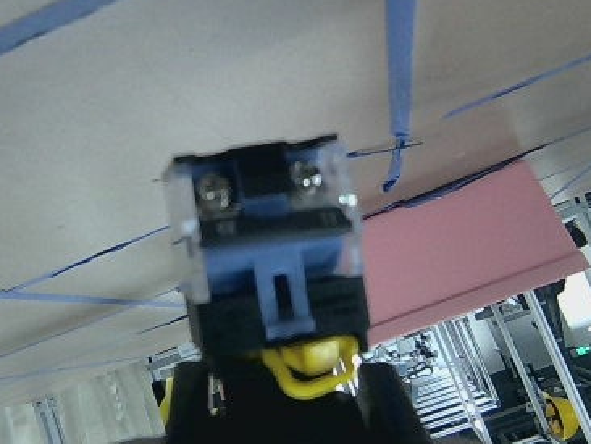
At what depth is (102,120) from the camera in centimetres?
23.1

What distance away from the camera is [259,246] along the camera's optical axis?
13.1 cm

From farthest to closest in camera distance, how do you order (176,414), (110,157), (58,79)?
(110,157), (58,79), (176,414)

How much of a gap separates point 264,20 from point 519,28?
131mm

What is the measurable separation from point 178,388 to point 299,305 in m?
0.028

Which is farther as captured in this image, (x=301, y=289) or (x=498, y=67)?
(x=498, y=67)

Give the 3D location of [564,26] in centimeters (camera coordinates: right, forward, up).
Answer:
(10.9, 31.5, 7.9)

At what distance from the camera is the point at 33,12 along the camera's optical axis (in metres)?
0.160

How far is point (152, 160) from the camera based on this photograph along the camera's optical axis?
0.940ft

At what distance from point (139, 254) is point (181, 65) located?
25.0cm

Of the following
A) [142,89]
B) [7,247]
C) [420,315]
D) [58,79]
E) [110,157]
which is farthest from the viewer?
[420,315]

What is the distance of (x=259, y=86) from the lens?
253 mm

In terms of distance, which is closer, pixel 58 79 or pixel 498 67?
pixel 58 79

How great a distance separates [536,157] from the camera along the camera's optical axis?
0.647 meters

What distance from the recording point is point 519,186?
0.623 meters

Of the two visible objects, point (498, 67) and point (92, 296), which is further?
point (92, 296)

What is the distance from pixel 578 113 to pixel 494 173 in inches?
4.46

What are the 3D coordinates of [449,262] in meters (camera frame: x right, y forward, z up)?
(0.123, 0.618, -0.032)

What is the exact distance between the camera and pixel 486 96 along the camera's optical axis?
38.1 cm

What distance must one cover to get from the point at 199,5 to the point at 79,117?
0.193 ft

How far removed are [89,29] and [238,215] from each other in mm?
73

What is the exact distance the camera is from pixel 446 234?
0.623m

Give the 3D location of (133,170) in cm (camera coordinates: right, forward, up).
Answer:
(-6.3, 28.9, 2.0)
